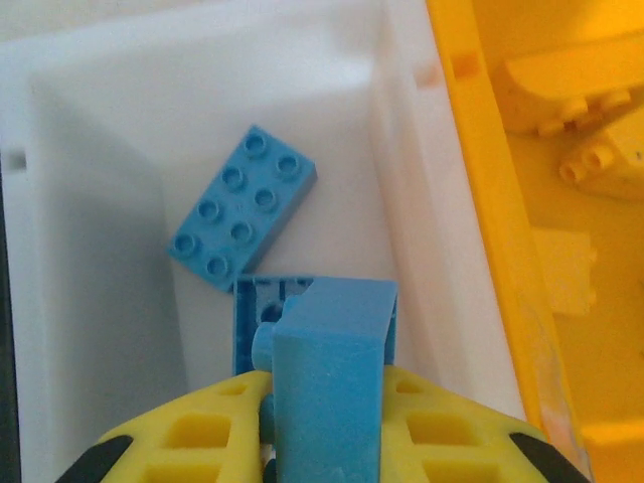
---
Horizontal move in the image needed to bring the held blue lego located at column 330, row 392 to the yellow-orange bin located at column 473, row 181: right.
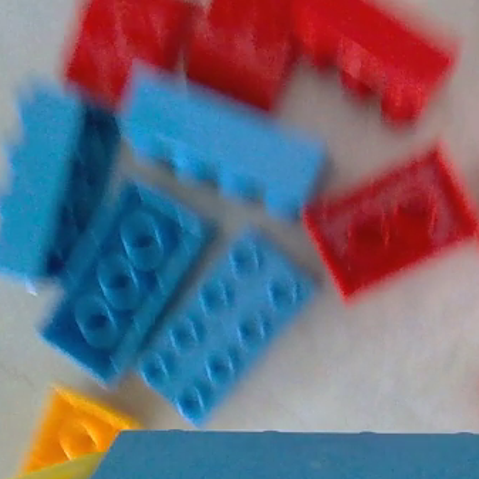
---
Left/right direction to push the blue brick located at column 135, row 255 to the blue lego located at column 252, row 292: right.
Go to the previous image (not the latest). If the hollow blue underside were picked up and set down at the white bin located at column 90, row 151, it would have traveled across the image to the left.
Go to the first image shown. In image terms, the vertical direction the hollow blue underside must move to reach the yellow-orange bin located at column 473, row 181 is up.
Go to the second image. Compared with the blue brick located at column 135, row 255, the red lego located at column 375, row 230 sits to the right in the photo.
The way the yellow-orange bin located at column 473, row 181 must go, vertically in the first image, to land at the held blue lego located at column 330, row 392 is down.
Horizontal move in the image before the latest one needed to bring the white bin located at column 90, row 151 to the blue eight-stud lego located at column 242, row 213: right.
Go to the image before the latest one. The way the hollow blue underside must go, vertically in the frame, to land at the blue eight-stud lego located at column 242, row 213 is up.
